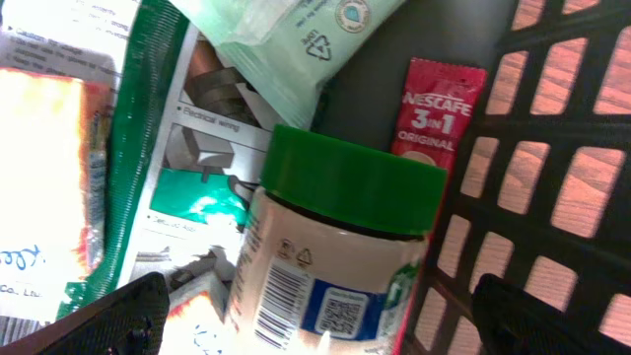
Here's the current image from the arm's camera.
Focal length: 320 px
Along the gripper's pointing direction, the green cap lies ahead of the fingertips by 0.011 m.
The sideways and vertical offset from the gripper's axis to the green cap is 0.016 m to the right and 0.029 m up.
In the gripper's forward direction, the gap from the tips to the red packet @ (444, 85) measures 0.080 m.
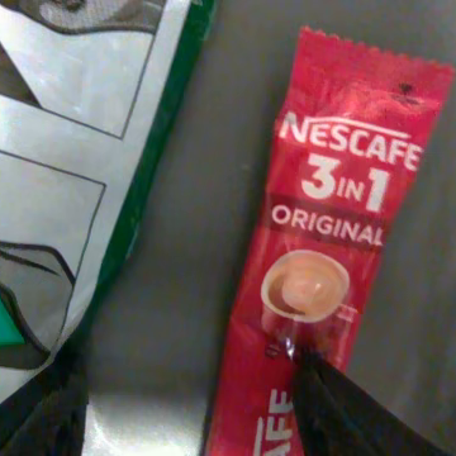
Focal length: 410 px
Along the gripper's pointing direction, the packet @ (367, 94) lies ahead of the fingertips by 0.007 m.
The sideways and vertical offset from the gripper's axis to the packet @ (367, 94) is 0.034 m to the right and 0.061 m up.
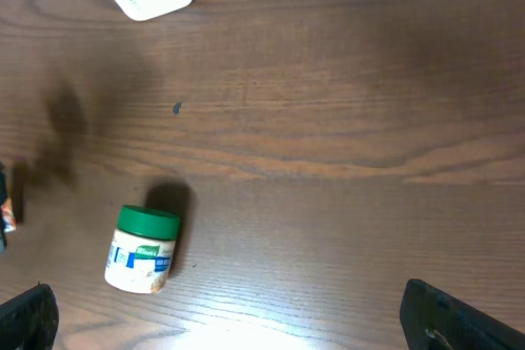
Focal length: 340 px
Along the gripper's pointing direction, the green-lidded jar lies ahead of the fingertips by 0.230 m.
